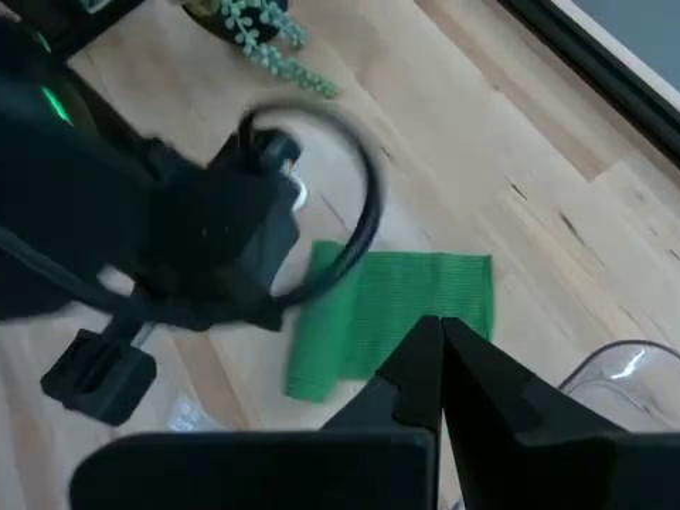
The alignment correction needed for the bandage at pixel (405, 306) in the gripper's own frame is 0.6 centimeters to the left and 10.4 centimeters down.
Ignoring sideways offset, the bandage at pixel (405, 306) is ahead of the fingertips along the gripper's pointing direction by 22.1 centimeters.
